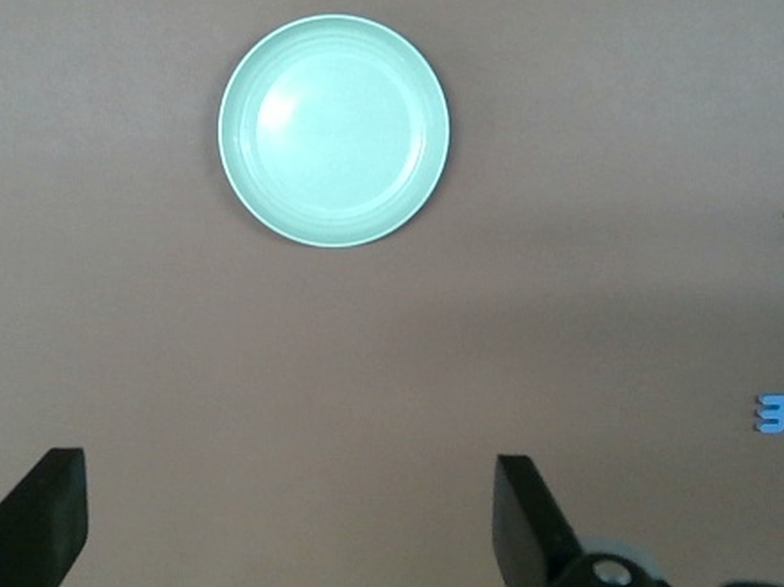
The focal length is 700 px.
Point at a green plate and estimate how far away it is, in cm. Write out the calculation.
Location: (333, 129)
Opposite edges: (230, 79), (438, 183)
Span in the image = sqrt((438 - 230)**2 + (183 - 79)**2) = 233 px
Actual span ~ 20.1 cm
Distance from the camera = focal length * actual span / span in the image = 700 * 20.1 / 233 = 60.4 cm
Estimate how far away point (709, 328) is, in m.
0.650
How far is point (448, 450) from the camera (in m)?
0.664
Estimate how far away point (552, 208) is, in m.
0.635
